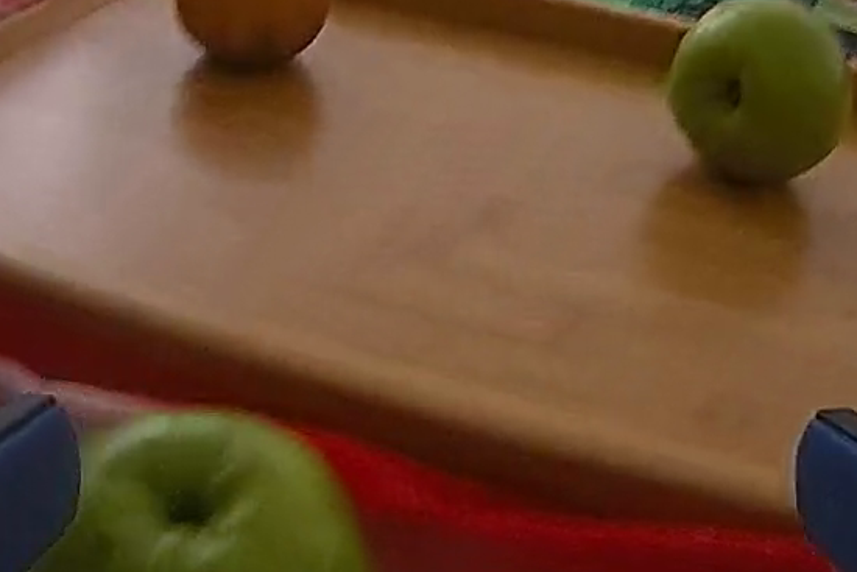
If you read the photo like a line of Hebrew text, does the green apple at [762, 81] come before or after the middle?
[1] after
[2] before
2
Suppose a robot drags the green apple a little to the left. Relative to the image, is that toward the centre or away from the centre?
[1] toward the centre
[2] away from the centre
1
